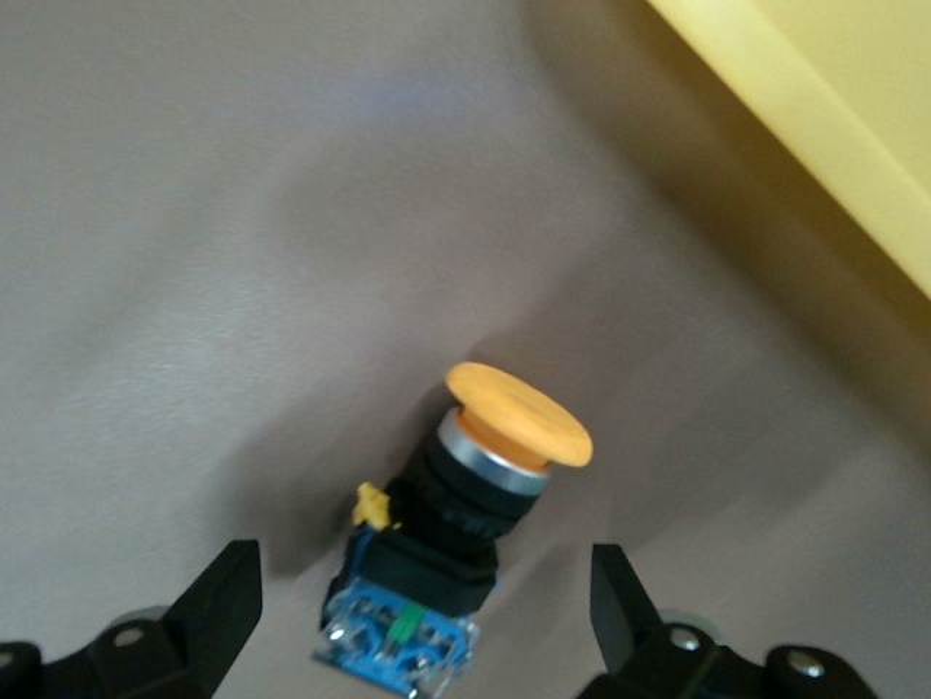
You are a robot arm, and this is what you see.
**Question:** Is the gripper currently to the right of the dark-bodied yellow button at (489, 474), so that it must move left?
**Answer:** Nope

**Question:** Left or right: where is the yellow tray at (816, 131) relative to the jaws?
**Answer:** Right

